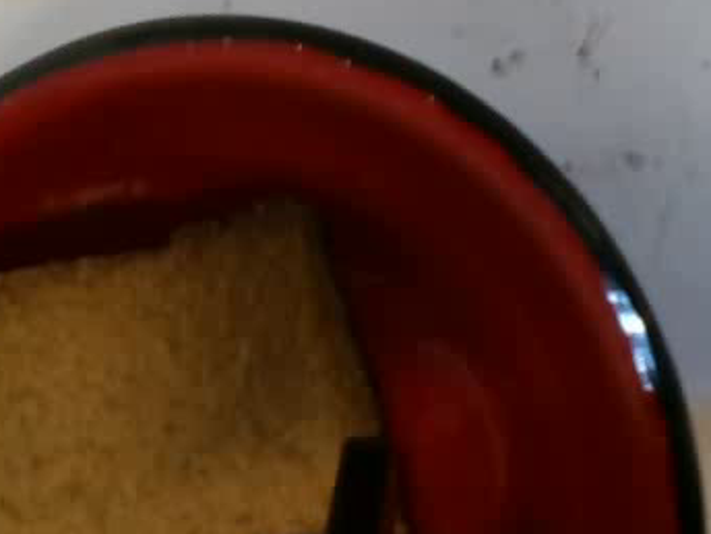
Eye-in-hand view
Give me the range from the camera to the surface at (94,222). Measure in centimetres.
Approximately 23.3 cm.
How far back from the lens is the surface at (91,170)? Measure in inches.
8.9 in, roughly.
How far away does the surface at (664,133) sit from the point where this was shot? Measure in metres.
0.228 m, roughly.
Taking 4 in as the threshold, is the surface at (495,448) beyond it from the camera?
Yes.
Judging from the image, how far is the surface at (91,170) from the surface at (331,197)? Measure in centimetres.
~4.3 cm
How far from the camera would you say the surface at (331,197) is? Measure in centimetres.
Approximately 22.3 cm.
